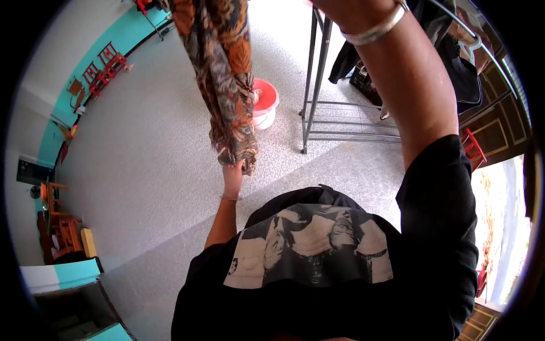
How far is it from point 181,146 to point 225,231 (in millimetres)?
1465

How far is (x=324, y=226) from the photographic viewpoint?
0.22 metres

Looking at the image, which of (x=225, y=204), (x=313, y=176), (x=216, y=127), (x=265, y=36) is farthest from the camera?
(x=265, y=36)

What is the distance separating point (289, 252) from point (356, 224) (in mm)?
102

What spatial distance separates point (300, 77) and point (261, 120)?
0.82m

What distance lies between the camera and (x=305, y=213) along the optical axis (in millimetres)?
268

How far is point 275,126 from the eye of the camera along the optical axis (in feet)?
4.88

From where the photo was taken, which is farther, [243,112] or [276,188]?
[276,188]

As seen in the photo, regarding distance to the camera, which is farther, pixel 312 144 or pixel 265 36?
pixel 265 36

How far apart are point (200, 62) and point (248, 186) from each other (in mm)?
1302

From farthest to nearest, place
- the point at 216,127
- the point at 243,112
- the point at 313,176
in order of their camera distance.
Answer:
the point at 313,176 → the point at 216,127 → the point at 243,112

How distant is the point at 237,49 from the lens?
15.2 centimetres

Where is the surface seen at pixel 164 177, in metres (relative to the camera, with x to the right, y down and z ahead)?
(-1.081, -0.006, 1.515)

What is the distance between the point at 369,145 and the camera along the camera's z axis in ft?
4.66

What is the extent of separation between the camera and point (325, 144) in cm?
143.7

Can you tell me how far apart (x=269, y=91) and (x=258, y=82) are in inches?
6.24

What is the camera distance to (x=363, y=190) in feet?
4.38

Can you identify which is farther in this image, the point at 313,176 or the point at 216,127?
the point at 313,176

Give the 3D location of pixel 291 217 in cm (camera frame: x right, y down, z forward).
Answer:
(3.2, 6.2, 27.3)

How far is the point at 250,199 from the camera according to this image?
143.4 cm

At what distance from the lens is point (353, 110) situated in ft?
4.83

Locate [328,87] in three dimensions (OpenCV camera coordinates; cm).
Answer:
(56.5, -91.1, 151.8)

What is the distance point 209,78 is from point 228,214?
13.87 inches
